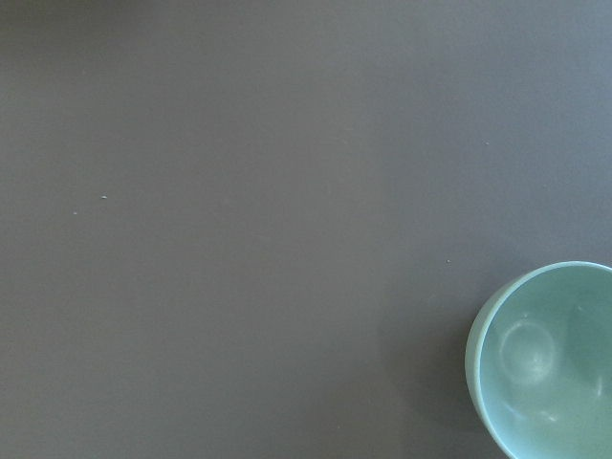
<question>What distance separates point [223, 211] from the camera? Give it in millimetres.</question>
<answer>278</answer>
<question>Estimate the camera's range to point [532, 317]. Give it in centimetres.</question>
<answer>28.2</answer>
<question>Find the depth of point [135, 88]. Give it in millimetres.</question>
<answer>281</answer>
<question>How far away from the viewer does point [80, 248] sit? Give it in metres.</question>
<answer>0.271</answer>
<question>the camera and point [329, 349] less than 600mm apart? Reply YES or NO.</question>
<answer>YES</answer>
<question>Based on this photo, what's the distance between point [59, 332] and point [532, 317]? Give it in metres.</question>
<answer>0.292</answer>
